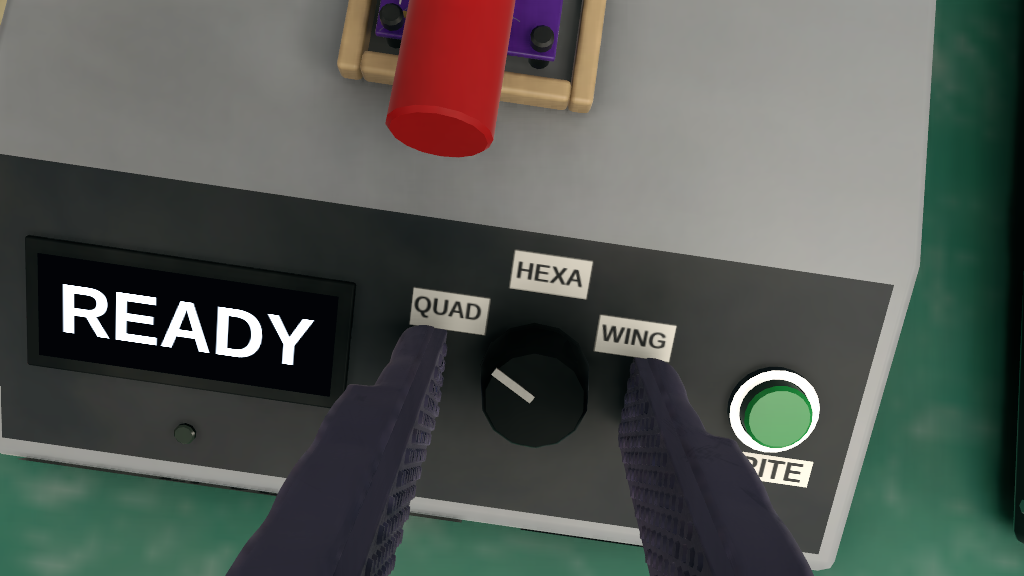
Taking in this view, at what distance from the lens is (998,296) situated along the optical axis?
0.265 m

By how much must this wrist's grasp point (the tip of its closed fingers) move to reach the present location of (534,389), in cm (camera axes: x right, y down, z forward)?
(0.0, 0.0, -1.2)

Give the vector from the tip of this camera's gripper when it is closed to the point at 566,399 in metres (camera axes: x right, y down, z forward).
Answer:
(0.008, 0.002, -0.011)

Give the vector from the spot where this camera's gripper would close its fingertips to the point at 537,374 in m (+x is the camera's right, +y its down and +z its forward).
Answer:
(0.001, -0.004, -0.013)

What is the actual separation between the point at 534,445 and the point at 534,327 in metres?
0.030

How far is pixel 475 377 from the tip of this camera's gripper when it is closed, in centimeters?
1.8

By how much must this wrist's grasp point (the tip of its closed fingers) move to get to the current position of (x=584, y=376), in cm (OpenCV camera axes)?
(1.3, -0.3, -0.9)

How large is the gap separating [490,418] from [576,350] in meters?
0.028

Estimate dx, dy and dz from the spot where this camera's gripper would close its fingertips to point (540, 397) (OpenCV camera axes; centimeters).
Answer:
(0.1, 0.2, -1.1)

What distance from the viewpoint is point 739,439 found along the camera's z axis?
0.712 ft

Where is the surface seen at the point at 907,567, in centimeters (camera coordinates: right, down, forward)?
(12.6, 8.9, 25.0)

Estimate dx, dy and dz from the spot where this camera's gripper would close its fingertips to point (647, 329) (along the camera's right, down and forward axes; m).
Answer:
(0.030, -0.014, 0.003)

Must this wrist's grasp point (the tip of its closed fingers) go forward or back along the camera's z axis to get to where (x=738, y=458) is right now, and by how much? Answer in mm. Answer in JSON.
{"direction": "back", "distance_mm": 56}

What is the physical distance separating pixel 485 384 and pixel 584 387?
0.025 m

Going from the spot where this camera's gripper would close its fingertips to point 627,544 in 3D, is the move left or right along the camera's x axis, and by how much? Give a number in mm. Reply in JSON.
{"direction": "right", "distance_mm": 28}

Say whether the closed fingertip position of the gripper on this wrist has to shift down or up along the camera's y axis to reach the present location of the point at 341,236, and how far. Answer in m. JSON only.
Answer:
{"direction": "up", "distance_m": 0.039}

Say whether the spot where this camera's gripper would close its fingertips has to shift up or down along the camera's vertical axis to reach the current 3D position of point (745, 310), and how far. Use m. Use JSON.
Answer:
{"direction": "up", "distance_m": 0.020}

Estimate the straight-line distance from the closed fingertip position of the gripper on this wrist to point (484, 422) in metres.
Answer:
0.021

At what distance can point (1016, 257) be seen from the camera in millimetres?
267

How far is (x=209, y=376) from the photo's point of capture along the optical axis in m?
0.214
